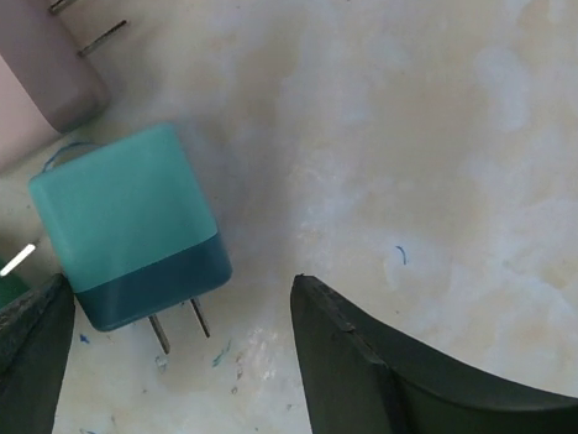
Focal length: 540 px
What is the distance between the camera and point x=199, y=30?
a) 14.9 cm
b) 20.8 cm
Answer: a
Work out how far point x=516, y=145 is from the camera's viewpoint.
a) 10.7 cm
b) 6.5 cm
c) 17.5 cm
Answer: c
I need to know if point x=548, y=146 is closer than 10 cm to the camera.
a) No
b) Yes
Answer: a
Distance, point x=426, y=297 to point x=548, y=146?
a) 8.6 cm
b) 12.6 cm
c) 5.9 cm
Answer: c
